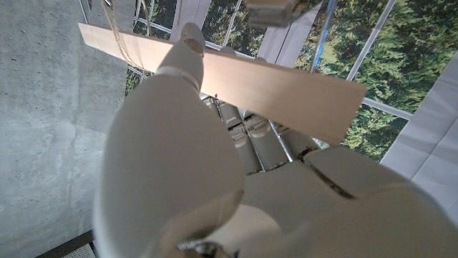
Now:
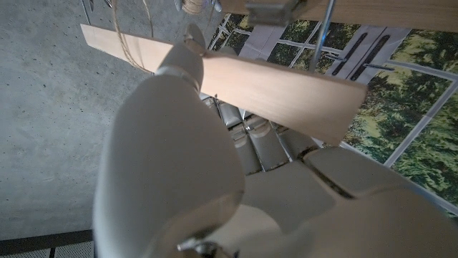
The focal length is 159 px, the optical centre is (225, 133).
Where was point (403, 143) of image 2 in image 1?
[356, 63]
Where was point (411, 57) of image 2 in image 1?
out of view
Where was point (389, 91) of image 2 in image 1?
[342, 9]
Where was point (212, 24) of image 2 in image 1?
out of view
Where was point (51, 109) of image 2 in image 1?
out of view
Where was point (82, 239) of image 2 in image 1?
[74, 246]
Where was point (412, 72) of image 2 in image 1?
out of view
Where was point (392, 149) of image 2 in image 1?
[347, 71]
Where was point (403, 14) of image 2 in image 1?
out of view
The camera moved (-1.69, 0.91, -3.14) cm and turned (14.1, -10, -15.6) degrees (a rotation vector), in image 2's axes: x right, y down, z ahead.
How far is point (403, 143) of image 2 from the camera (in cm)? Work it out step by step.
Same point in image 1: (356, 63)
Lens distortion: small, but non-square pixels can throw off triangulation
Depth by eye ≈ 32.1 cm
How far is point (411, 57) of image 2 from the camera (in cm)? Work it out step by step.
Same point in image 1: out of view, so can't triangulate
Depth by eye ≈ 34.9 cm
